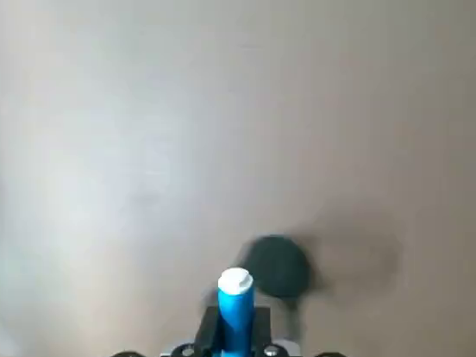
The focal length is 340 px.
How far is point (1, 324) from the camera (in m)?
0.670
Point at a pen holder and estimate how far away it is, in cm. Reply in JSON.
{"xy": [275, 267], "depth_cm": 34.7}
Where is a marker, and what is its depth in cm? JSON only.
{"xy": [236, 328], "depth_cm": 13.4}
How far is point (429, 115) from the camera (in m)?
0.287
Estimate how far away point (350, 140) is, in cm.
31.6
